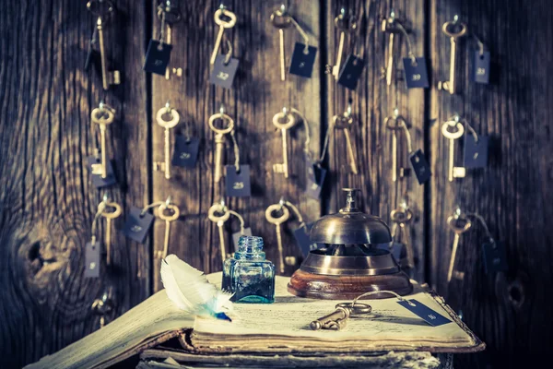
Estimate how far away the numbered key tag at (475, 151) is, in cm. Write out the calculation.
Endpoints: (470, 133), (470, 169)
Physical span: about 12.0 cm
Span in the image = 169 - 133 = 36 px
Focal length: about 650 px
Depth = focal length * physical span / span in the image = 650 * 12.0 / 36 = 216.7 cm
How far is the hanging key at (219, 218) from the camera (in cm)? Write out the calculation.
Endpoints: (222, 200), (222, 260)
Physical span: about 20.1 cm
Span in the image = 260 - 200 = 60 px
Depth = focal length * physical span / span in the image = 650 * 20.1 / 60 = 217.8 cm
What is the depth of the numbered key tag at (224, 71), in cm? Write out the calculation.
Endpoints: (231, 57), (222, 87)
Physical span: about 10.5 cm
Span in the image = sqrt((231 - 222)^2 + (87 - 57)^2) = 31 px
Depth = focal length * physical span / span in the image = 650 * 10.5 / 31 = 220.2 cm
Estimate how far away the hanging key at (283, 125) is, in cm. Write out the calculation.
Endpoints: (285, 107), (277, 173)
Physical span: about 22.3 cm
Span in the image = sqrt((285 - 277)^2 + (173 - 107)^2) = 66 px
Depth = focal length * physical span / span in the image = 650 * 22.3 / 66 = 219.6 cm
